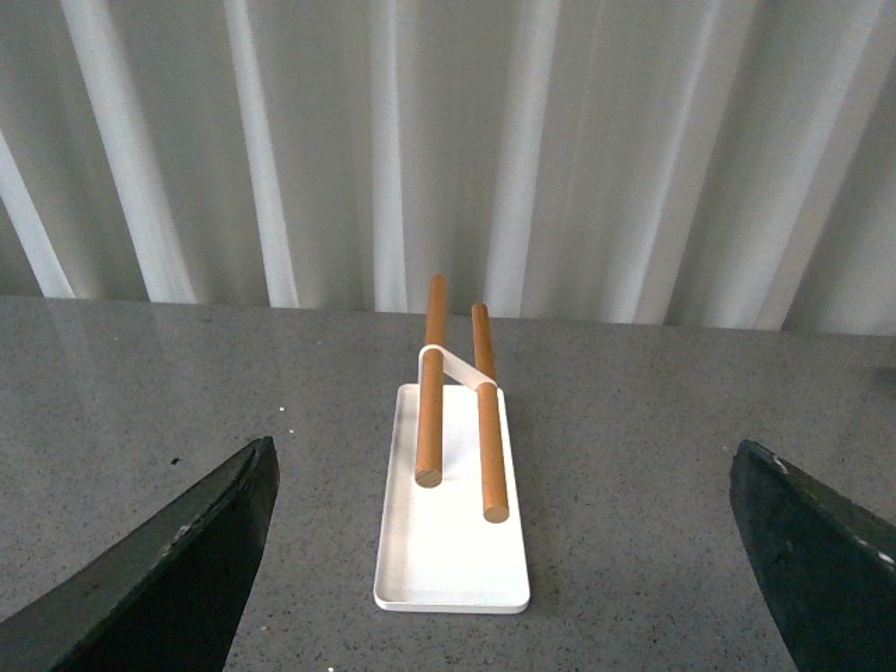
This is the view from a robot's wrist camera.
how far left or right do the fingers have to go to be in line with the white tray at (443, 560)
Close to 12mm left.

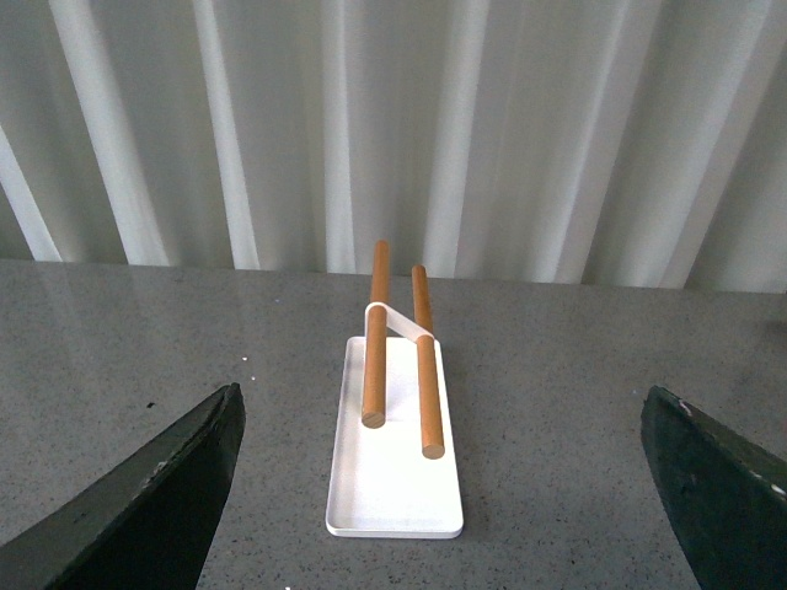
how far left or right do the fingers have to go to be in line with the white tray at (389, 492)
Close to 12mm left.

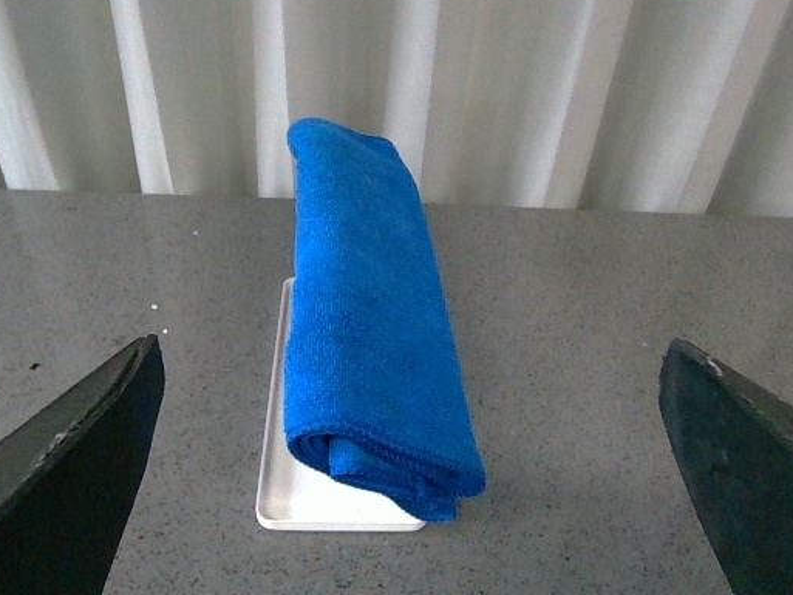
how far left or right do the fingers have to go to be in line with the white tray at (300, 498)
Close to 40mm left.

